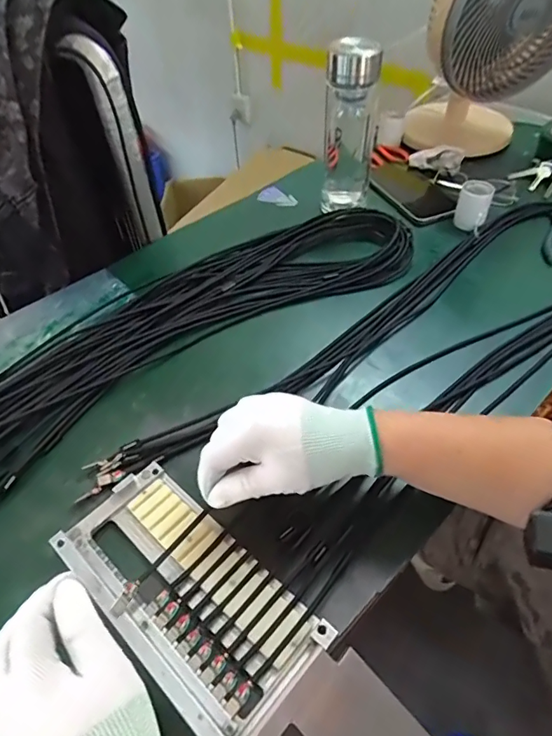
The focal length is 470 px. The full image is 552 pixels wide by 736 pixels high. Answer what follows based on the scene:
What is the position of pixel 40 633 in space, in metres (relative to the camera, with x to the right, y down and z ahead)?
(-0.141, 0.159, 0.282)

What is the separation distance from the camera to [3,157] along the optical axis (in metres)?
0.50

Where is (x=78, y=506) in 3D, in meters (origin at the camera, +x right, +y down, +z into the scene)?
(-0.166, 0.117, 0.397)

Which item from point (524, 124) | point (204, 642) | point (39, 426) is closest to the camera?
point (204, 642)

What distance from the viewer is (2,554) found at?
37.1cm

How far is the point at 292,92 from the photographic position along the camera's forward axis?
56.59 inches

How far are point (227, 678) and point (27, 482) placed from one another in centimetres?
23.8

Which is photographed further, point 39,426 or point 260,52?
point 260,52

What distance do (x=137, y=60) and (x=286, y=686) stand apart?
7.635 feet

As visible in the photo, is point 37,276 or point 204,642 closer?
point 204,642

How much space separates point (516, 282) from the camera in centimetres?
57.6

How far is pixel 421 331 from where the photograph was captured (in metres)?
0.53

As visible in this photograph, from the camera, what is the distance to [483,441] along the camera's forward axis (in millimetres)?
340

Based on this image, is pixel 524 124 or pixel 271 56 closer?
pixel 524 124

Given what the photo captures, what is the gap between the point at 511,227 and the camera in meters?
0.60

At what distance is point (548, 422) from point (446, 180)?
1.609 ft

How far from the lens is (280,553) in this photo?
35.5cm

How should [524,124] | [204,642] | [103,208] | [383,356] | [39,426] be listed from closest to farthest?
[204,642]
[39,426]
[383,356]
[103,208]
[524,124]

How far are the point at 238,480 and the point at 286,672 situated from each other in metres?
0.12

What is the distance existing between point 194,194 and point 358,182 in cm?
128.9

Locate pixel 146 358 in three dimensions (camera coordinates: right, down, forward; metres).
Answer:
(-0.137, -0.010, 0.500)

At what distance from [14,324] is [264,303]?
29.1 cm

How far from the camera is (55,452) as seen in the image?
433 millimetres
